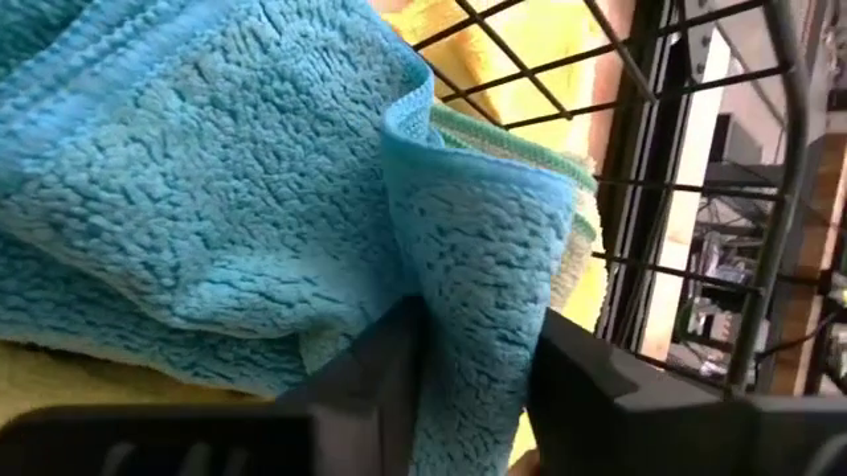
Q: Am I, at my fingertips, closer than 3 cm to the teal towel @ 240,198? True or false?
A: False.
